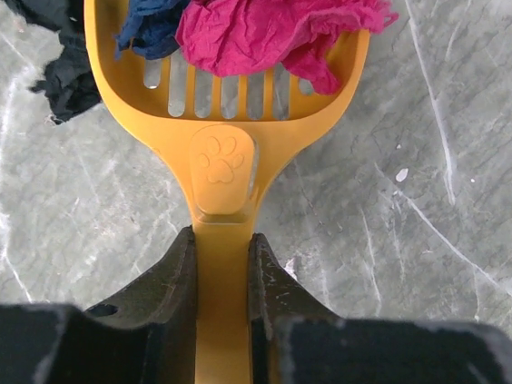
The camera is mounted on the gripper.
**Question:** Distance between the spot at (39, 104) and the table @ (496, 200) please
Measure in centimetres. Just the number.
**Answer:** 25.9

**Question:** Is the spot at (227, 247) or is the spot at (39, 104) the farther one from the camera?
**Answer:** spot at (39, 104)

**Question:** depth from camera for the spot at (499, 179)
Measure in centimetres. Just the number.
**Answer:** 21.4

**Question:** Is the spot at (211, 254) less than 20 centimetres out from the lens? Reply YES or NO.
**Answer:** YES

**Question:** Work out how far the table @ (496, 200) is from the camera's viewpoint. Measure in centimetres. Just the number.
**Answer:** 21.6

